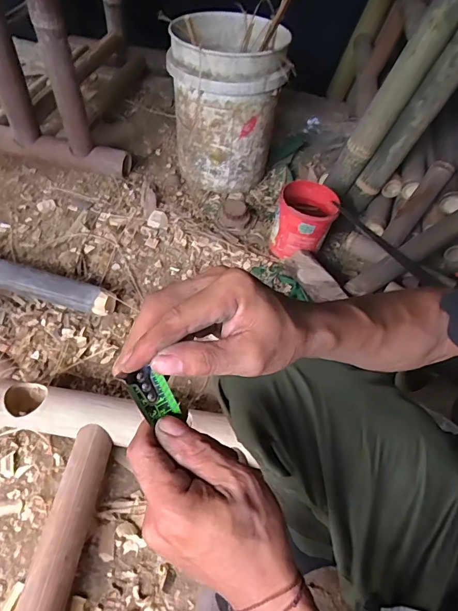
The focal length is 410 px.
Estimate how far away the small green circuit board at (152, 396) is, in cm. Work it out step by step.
Edges: (147, 365), (185, 422)
Real size ~ 4.3 cm
Size in pixels = sqrt((185 - 147)**2 + (422 - 365)**2) = 69 px
Distance = focal length * real size / size in pixels = 410 * 4.3 / 69 = 25.6 cm
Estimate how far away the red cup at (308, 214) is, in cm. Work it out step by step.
Edges: (292, 181), (292, 255)
Real size ~ 18.6 cm
Size in pixels = 255 - 181 = 74 px
Distance = focal length * real size / size in pixels = 410 * 18.6 / 74 = 103.1 cm
